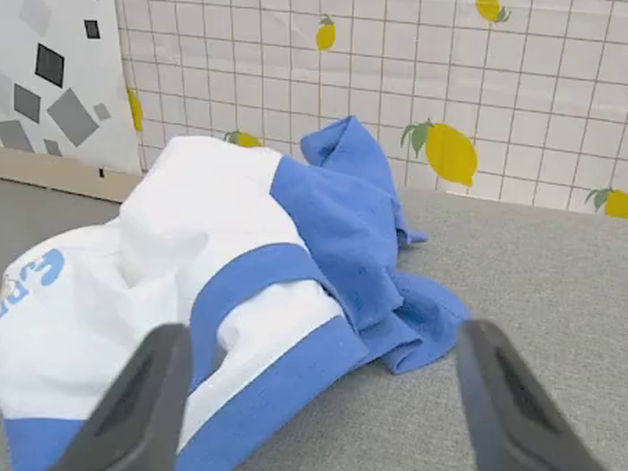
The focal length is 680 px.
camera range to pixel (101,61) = 1.18 meters
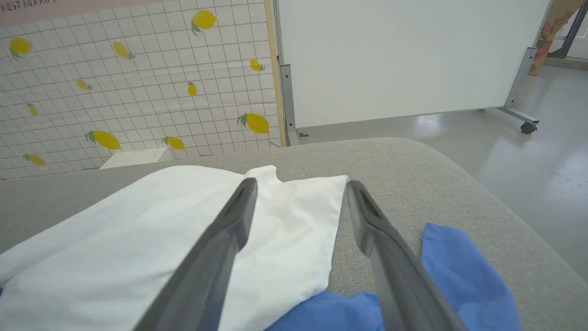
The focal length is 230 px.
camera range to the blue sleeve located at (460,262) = 0.21 meters
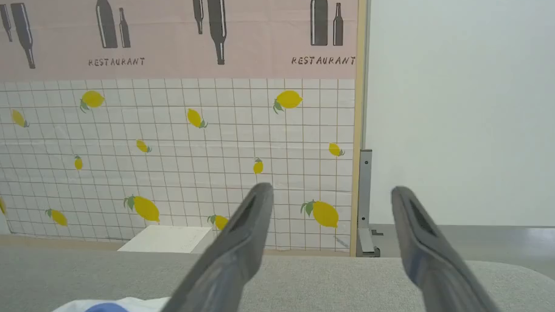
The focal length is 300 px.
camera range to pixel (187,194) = 1.00 meters
